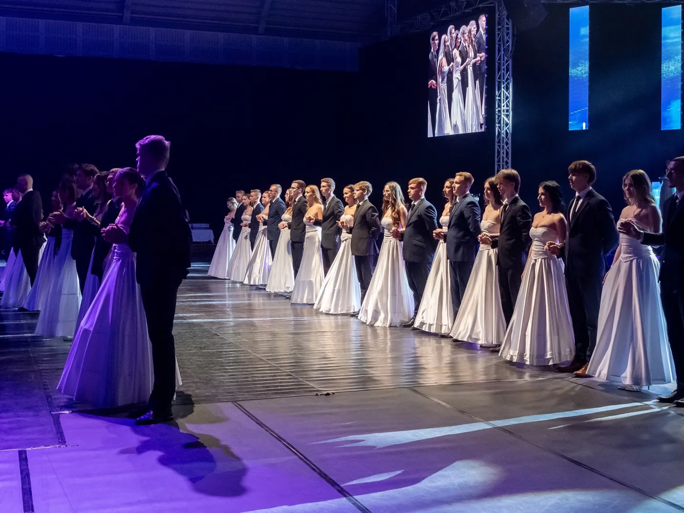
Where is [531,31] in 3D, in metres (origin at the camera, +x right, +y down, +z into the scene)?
(3.56, -4.23, 14.26)

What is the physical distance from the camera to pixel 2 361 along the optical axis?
19.4ft

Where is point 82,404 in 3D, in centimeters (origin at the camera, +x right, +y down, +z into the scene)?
(-153, 87, 452)

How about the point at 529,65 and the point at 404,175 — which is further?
the point at 404,175

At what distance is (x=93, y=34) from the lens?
58.8 feet

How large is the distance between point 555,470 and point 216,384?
2.52 meters

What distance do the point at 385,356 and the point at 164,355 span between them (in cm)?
240

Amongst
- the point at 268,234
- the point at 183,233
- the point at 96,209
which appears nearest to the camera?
the point at 183,233

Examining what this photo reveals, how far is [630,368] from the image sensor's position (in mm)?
4932

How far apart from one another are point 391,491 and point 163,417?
5.16 ft

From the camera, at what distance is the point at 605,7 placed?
13689 mm

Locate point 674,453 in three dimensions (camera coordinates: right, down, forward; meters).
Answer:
(1.58, 0.93, 3.58)

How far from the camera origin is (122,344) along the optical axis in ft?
14.5

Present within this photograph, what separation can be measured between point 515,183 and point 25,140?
14.1 m

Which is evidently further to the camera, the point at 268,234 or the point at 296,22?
the point at 296,22

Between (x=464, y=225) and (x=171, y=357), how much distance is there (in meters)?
3.67

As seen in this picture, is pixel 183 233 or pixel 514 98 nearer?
pixel 183 233

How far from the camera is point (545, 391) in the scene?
4910mm

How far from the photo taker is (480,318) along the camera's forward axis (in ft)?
21.9

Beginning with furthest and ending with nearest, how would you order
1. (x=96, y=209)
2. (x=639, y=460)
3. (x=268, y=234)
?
(x=268, y=234) → (x=96, y=209) → (x=639, y=460)

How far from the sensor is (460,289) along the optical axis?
728 cm

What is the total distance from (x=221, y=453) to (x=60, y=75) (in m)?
15.7

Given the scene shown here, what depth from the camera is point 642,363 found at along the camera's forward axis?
4.90 meters
